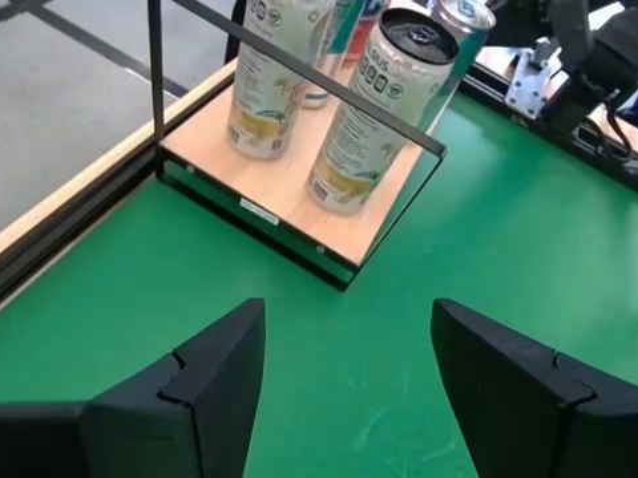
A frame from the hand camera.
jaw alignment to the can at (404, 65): Right by 4.7 cm; up by 6.8 cm
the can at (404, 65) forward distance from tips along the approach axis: 18.5 cm
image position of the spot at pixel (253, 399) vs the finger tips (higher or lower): Lower
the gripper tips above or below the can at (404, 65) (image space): Below
